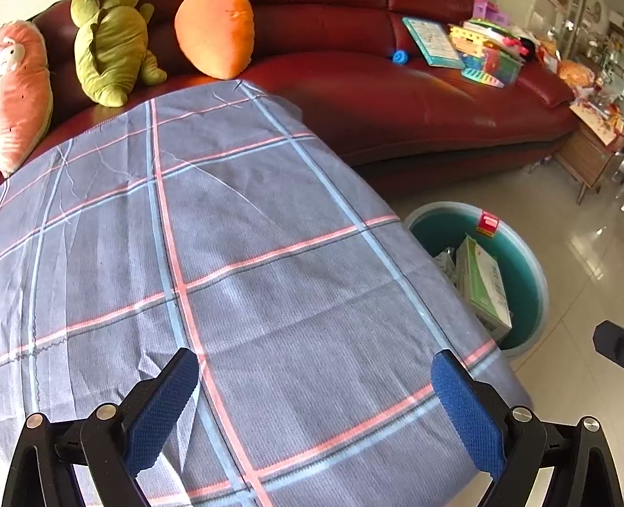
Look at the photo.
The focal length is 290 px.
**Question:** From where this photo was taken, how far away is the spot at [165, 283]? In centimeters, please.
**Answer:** ~21.5 cm

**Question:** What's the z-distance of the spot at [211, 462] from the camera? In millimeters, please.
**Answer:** ~139 mm

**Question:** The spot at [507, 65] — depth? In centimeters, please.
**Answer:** ~94.6 cm

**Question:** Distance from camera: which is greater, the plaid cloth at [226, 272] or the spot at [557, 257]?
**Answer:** the spot at [557, 257]

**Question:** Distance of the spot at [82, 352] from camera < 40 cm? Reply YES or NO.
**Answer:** YES

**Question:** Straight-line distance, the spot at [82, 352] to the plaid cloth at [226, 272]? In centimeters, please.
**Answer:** ~14.3 cm

